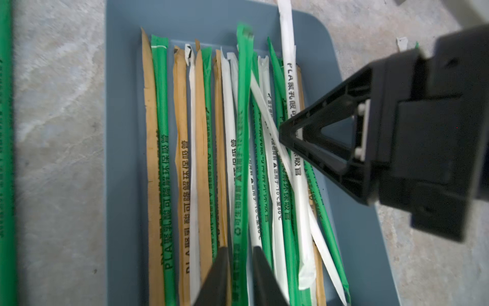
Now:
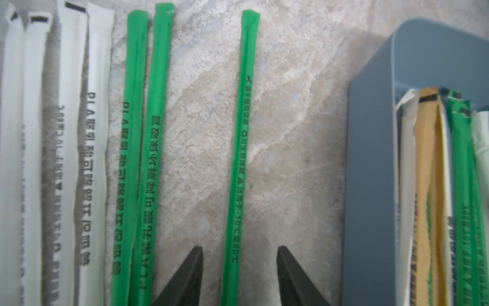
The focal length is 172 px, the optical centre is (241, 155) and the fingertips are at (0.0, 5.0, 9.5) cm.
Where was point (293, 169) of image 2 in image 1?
[79, 137]
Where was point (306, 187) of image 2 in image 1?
[96, 149]
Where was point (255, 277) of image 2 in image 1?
[42, 245]
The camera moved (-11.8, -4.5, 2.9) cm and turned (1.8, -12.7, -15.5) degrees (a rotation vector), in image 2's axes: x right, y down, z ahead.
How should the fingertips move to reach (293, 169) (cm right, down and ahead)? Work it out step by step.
Match in image 1: (79, 137)
Lens distortion: small
With the camera's turn undone = (79, 137) rotated by (-1.8, 12.7, 15.5) degrees = (147, 113)
Disparity in x = 147 − 293 = -146 px
Pixels from centre = 147 − 241 = -94 px
Depth = (focal length × move right − pixels from centre × move ahead) / disparity = (172 × (-11.8) − (-94) × 2.9) / (-146) = (-2029.6 − (-272.6)) / (-146) = -1757 / (-146) = 12.0 cm
Right of the camera = (x − centre x) × depth / focal length = (293 − 241) × 12.0 / 172 = 3.6 cm
Down from the camera = (y − centre y) × depth / focal length = (169 − 155) × 12.0 / 172 = 1.0 cm
From the fingertips = (right, down, depth) − fingertips = (3.6, 1.0, 12.0) − (0.0, 5.0, 9.5) = (3.6, -4.0, 2.5) cm
Between the fingers? no
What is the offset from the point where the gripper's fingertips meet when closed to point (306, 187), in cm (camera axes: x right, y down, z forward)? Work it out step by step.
Match in image 1: (96, 149)
Lens distortion: small
With the camera's turn undone = (96, 149) rotated by (-1.8, 12.7, 15.5) degrees = (157, 126)
Disparity in x = 157 − 306 = -149 px
Pixels from centre = 157 − 241 = -84 px
Depth = (focal length × move right − pixels from centre × move ahead) / disparity = (172 × (-11.8) − (-84) × 2.9) / (-149) = (-2029.6 − (-243.6)) / (-149) = -1786 / (-149) = 12.0 cm
Right of the camera = (x − centre x) × depth / focal length = (306 − 241) × 12.0 / 172 = 4.5 cm
Down from the camera = (y − centre y) × depth / focal length = (187 − 155) × 12.0 / 172 = 2.2 cm
From the fingertips = (right, down, depth) − fingertips = (4.5, 2.2, 12.0) − (0.0, 5.0, 9.5) = (4.5, -2.8, 2.5) cm
Between the fingers? no
